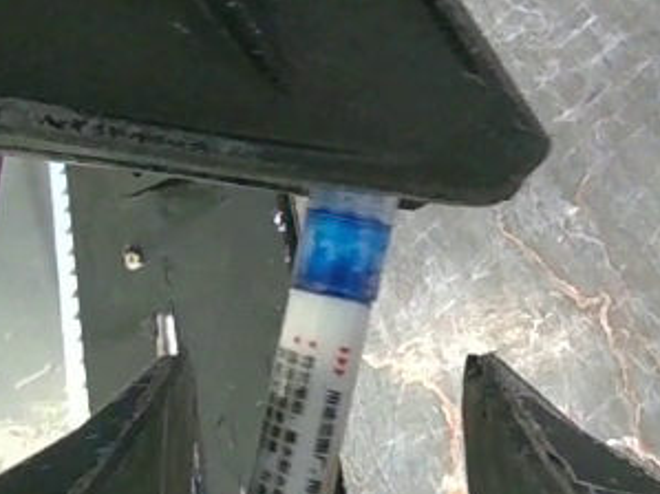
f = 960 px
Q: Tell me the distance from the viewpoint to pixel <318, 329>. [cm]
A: Its depth is about 12.3 centimetres.
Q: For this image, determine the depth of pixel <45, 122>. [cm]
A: I'd say 9.6 centimetres.
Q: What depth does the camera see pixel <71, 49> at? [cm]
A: About 10.0 centimetres from the camera.
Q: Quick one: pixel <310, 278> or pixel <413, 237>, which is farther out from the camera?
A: Pixel <413, 237>.
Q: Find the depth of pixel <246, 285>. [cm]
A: 39.9 centimetres.
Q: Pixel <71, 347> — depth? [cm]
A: Looks like 44.1 centimetres.
